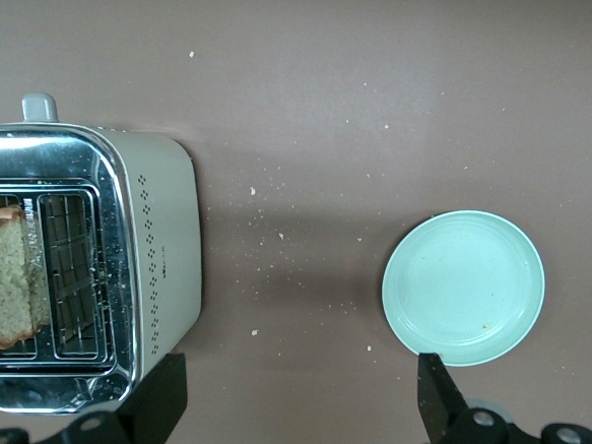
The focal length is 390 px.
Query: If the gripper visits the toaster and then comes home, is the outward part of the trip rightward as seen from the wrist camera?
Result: no
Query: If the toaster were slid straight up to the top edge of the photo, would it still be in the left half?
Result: yes
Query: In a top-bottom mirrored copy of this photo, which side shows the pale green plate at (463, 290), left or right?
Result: right
